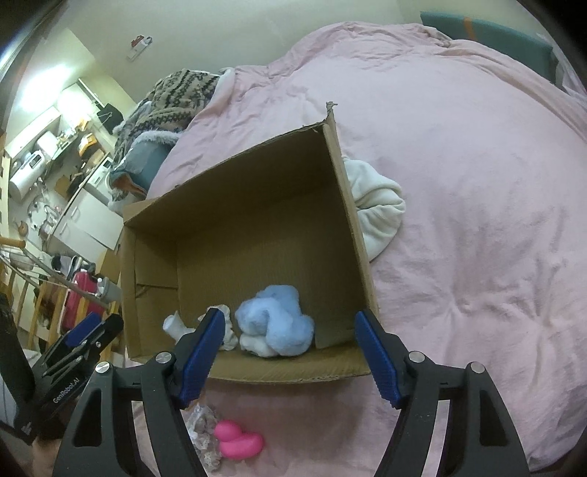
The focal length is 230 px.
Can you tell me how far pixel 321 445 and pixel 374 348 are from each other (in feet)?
0.510

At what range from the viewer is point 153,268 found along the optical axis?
0.935 feet

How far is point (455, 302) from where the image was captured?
0.182 meters

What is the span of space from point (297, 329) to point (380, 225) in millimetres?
142

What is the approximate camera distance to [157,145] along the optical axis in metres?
0.577

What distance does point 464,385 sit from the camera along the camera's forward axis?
55mm

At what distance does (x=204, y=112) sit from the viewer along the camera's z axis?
0.693m

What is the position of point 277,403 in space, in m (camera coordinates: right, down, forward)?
(-0.015, 0.155, 0.199)

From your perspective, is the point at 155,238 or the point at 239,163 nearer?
the point at 239,163

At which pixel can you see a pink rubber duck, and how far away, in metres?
[239,442], 0.160 metres

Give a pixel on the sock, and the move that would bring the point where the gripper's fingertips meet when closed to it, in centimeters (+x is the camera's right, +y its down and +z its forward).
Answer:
(176, 325), offset (-14.5, 5.2, 11.7)

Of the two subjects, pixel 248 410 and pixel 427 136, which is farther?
pixel 427 136

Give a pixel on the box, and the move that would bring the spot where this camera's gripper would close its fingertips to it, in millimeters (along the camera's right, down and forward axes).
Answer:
(253, 161), offset (-36, -120, 62)

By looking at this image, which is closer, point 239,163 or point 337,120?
point 239,163

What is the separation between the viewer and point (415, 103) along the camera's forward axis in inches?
13.94

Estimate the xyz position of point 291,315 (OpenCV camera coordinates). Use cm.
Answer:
(0.0, 5.2, 19.0)

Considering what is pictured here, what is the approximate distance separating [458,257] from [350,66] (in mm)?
895

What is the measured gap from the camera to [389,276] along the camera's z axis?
225 mm

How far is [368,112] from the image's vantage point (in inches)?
15.55

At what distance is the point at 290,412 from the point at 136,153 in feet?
2.327
